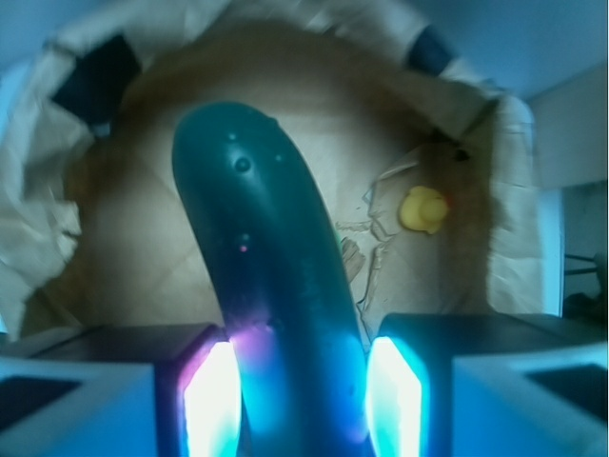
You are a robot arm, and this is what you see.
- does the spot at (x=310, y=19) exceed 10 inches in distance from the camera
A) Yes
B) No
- B)
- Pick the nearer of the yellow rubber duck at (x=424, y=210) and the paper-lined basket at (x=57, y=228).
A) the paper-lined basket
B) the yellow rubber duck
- A)
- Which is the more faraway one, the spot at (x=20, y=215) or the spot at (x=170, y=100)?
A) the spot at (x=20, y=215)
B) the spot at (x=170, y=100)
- B)
